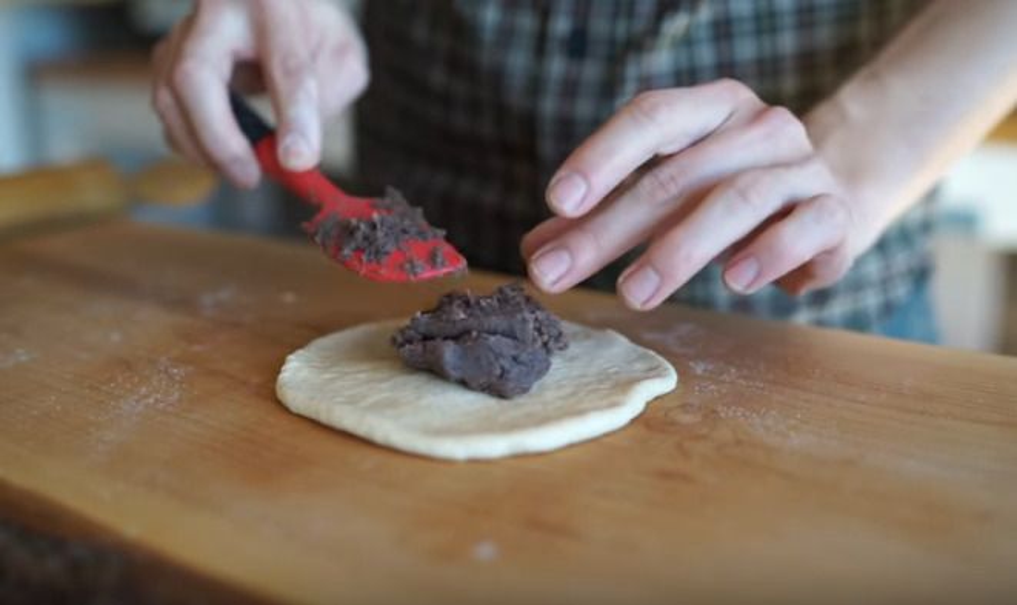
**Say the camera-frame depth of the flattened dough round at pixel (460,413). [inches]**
20.4 in

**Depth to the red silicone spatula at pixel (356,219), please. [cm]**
56.8 cm

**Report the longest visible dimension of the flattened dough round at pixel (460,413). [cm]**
12.2 cm

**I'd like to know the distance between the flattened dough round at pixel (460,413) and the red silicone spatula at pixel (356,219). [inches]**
3.4 in

